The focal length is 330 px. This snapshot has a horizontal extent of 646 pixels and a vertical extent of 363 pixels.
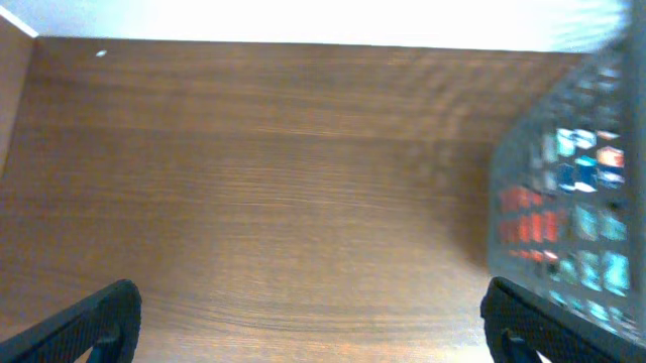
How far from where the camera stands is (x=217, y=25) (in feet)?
1.557

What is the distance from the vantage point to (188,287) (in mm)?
436

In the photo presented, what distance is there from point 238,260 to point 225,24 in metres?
0.336

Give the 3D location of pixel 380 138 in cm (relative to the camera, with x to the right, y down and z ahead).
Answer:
(7.9, -6.3, 47.3)

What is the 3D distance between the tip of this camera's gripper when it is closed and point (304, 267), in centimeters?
35.4

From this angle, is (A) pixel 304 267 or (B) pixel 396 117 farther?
(B) pixel 396 117

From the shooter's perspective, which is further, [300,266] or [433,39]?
[433,39]

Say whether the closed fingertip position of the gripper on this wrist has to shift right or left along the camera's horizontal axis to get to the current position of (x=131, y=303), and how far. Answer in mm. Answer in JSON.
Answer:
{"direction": "left", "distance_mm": 52}

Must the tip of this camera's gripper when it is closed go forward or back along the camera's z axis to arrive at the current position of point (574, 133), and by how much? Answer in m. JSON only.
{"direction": "forward", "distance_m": 0.177}

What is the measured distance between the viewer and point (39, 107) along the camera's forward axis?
0.491m

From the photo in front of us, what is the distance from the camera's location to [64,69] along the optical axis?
503 millimetres

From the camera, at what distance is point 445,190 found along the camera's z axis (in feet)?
1.499

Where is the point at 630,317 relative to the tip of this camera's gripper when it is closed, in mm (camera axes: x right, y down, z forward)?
(182, 47, 98)

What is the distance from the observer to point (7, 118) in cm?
48.0

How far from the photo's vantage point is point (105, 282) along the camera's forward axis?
43.9cm

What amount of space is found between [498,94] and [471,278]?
27.1cm

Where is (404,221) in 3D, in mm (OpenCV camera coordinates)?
(109, 54, 449)

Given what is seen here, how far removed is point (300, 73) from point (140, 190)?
0.942 ft

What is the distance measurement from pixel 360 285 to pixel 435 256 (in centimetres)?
10.8

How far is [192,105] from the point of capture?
0.488m

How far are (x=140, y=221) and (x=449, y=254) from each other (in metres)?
0.427

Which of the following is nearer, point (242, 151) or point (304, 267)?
point (304, 267)

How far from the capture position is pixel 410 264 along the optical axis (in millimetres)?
438

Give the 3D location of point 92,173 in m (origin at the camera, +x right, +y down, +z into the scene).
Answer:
(-0.336, -0.012, 0.469)

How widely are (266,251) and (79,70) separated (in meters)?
0.408
